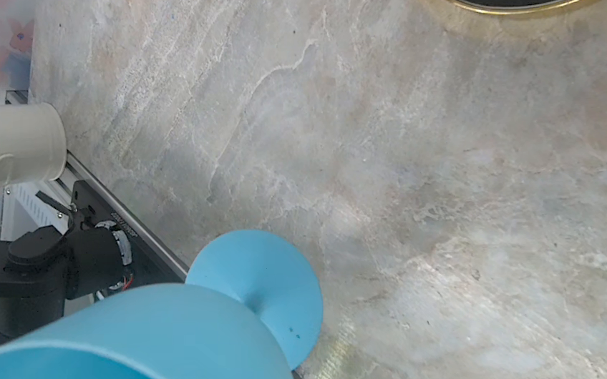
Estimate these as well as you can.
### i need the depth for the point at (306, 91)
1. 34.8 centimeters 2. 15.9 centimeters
1

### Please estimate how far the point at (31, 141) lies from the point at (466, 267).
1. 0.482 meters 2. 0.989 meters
1

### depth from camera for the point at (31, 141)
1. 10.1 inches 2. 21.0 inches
2

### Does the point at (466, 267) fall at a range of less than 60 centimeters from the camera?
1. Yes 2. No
1

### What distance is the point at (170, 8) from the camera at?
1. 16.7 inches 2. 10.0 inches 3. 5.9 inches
1

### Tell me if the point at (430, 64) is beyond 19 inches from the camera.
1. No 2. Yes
1

